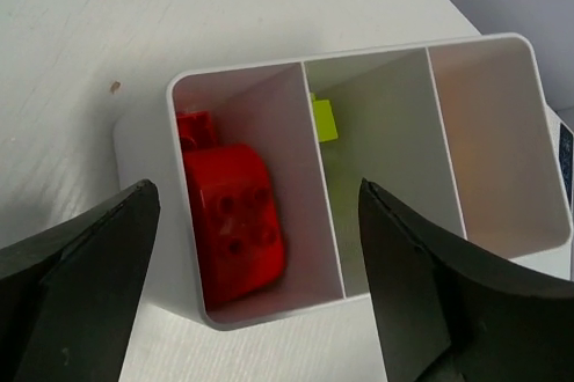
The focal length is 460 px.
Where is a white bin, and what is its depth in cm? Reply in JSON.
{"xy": [431, 140], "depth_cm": 18.9}
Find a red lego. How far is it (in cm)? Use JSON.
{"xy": [241, 250], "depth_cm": 17.4}
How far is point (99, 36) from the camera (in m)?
0.224
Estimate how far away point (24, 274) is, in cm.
7.4
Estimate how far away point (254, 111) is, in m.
0.199
